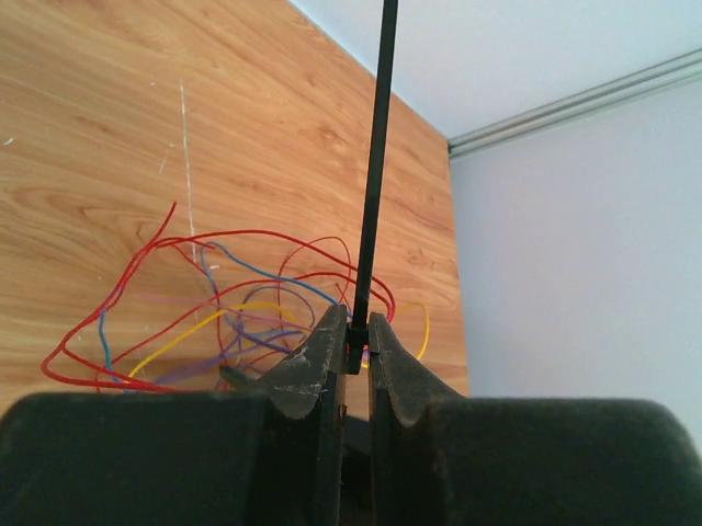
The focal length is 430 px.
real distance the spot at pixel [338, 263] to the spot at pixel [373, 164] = 388 mm.
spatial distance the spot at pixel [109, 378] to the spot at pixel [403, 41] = 581 mm.
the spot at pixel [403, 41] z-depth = 628 mm.
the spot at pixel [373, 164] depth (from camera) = 135 mm.
